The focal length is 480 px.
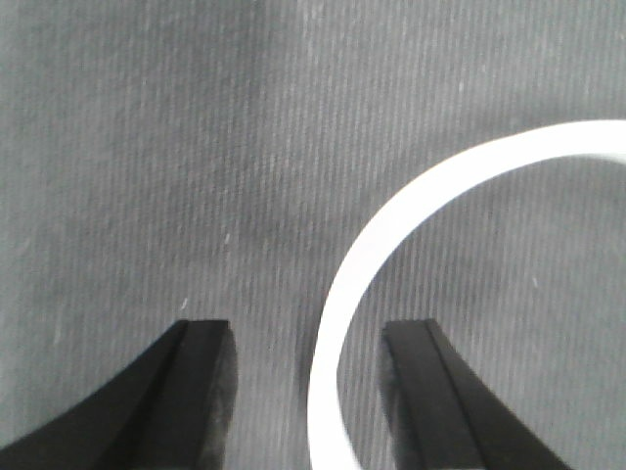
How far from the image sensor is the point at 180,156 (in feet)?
0.516

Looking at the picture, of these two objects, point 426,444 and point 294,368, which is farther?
point 294,368

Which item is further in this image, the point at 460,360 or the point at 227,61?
the point at 227,61

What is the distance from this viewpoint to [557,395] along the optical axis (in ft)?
0.523

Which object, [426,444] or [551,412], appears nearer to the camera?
[426,444]

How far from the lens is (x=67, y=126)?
15.8 centimetres

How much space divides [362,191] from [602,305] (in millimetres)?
85

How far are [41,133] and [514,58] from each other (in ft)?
0.497

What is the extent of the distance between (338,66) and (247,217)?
0.185 ft

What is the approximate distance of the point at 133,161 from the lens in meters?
0.158

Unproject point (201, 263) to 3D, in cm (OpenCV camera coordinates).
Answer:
(-3.3, 1.7, 16.0)

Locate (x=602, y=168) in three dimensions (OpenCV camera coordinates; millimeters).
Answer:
(94, -14, 153)

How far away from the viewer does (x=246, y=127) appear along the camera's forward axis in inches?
6.13

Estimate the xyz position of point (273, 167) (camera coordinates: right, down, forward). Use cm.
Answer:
(-0.9, -1.5, 15.6)

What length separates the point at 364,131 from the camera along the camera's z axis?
0.507ft

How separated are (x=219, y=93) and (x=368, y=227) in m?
0.064

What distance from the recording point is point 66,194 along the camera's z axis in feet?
0.523

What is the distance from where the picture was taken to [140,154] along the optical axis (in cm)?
15.8

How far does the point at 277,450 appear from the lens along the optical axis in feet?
0.538

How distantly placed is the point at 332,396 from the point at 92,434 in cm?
9.8

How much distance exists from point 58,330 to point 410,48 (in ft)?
0.482
